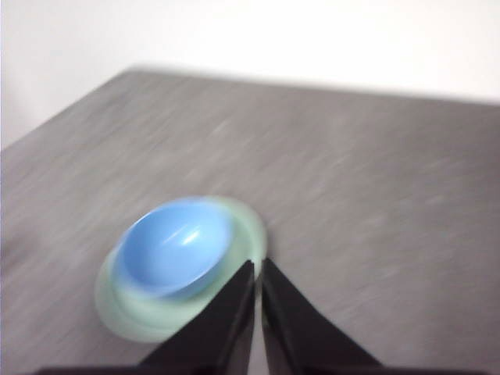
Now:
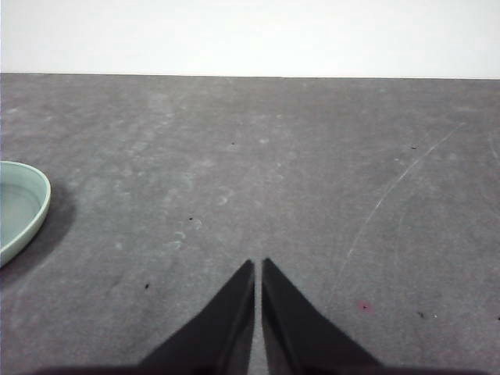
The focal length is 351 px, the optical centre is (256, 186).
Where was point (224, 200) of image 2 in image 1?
[395, 270]
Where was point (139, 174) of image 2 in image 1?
[322, 223]
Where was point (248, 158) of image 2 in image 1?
[420, 220]
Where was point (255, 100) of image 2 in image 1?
[432, 136]
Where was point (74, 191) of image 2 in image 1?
[274, 232]
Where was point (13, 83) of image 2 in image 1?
[214, 92]
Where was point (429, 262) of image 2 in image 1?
out of view
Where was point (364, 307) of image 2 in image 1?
out of view
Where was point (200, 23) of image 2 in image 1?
[385, 46]
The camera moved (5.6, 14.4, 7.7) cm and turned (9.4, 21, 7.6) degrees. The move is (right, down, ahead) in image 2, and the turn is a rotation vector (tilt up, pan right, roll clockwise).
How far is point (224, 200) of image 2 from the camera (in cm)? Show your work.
Match in image 1: (395, 270)
Lens distortion: small
Without the rotation = (395, 270) rotated by (-9.4, -21, -7.6) degrees = (276, 314)
Shift in y = 314 - 200 = 114 px
Pixels from centre = 314 - 186 = 128 px
Depth = (focal length · move down - pixels from centre · move ahead) / shift = (351 · 14.4 - 128 · 7.7) / 114 = (5054.4 - 985.6) / 114 = 4068.8 / 114 = 35.7 cm
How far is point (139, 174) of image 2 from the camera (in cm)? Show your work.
Match in image 1: (322, 223)
Lens distortion: small
Without the rotation = (322, 223) rotated by (-9.4, -21, -7.6) degrees = (200, 282)
Shift in y = 282 - 174 = 108 px
Pixels from centre = 282 - 186 = 96 px
Depth = (focal length · move down - pixels from centre · move ahead) / shift = (351 · 14.4 - 96 · 7.7) / 108 = (5054.4 - 739.2) / 108 = 4315.2 / 108 = 40.0 cm
